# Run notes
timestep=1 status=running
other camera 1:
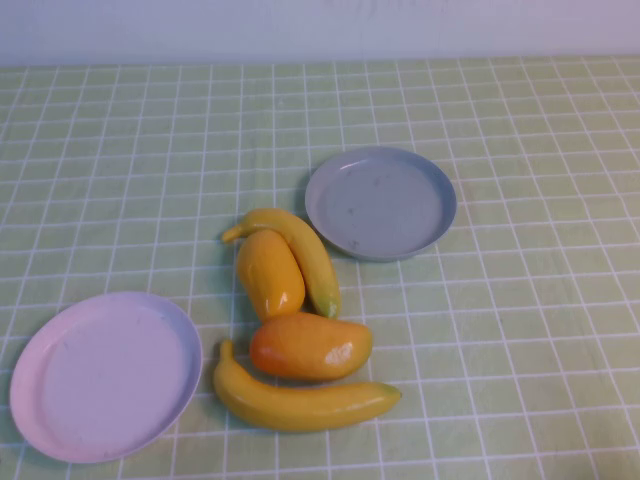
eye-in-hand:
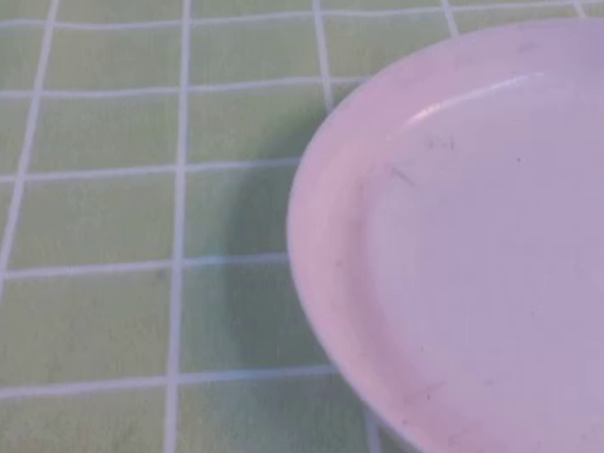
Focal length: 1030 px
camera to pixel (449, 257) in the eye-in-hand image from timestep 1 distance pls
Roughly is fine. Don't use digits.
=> twenty-eight centimetres
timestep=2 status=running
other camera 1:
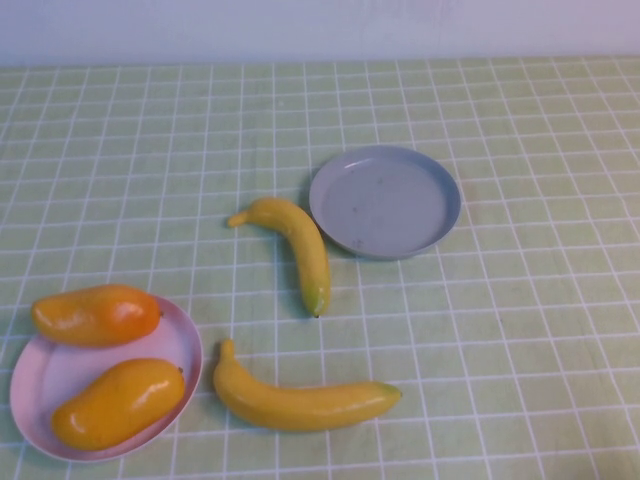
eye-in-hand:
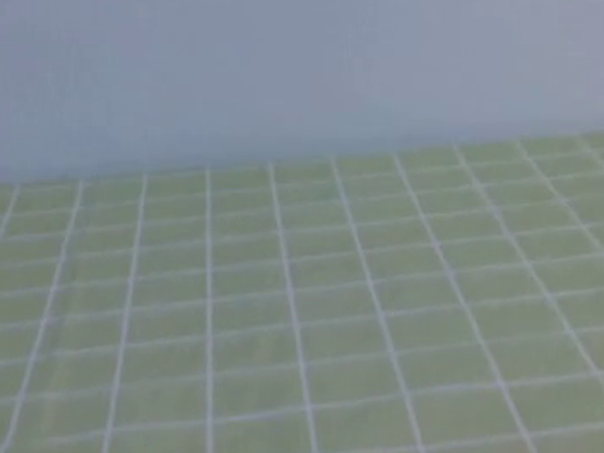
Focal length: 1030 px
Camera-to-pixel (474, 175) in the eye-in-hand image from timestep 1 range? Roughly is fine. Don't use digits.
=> thirty-one centimetres
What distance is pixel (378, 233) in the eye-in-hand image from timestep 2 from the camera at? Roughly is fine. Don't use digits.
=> sixty-seven centimetres
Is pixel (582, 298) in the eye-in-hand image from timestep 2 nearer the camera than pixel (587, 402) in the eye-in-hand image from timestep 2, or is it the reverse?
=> pixel (587, 402) in the eye-in-hand image from timestep 2
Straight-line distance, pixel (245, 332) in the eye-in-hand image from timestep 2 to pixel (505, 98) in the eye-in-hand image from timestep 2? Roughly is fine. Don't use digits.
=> thirty-two centimetres
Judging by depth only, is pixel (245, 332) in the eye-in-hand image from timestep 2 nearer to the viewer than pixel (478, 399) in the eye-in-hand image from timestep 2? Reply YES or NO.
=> NO
